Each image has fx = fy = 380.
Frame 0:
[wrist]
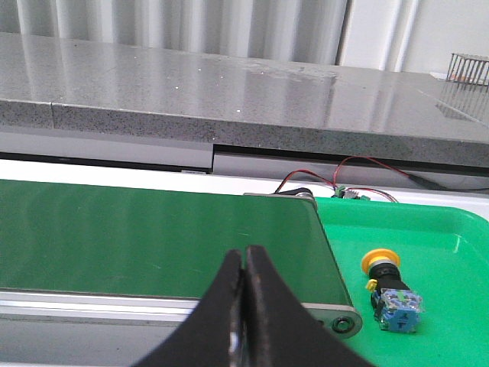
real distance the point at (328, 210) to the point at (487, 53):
37 in
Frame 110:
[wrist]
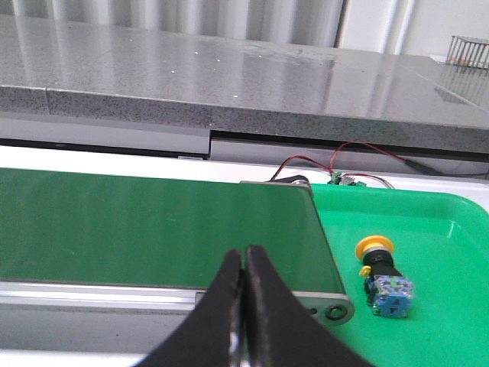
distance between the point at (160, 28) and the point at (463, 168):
33 in
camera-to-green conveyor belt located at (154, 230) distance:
12 in
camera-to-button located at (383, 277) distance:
14 in
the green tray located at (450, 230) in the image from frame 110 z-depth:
19 in
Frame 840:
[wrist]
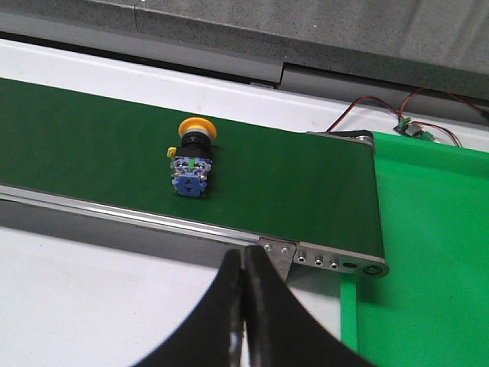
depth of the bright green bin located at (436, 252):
16 in
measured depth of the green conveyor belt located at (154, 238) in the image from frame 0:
12 in
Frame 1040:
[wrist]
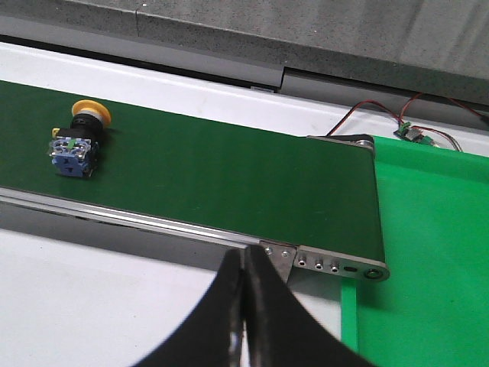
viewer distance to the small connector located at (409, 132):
22 in
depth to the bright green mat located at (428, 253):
16 in
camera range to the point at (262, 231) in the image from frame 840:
13 in
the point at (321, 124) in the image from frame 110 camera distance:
21 in
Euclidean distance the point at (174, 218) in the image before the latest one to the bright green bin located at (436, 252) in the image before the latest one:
11 in
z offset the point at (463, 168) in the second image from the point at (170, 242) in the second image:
12 in
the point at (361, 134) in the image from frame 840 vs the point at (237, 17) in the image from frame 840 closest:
The point at (361, 134) in the image from frame 840
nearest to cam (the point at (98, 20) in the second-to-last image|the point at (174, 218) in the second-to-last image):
The point at (174, 218) in the second-to-last image
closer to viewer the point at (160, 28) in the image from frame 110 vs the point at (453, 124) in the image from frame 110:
The point at (453, 124) in the image from frame 110
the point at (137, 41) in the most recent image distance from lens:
23 in
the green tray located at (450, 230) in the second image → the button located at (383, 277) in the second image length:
7 in
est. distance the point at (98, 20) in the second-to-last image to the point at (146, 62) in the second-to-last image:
4 in
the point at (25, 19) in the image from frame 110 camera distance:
39 in
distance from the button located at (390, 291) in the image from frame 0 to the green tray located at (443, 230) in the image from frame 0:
8 in
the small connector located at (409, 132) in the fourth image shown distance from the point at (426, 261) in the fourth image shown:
9 in
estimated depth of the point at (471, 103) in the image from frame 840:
23 in
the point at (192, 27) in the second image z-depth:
42 in
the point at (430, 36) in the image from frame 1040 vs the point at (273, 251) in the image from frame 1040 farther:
The point at (430, 36) in the image from frame 1040
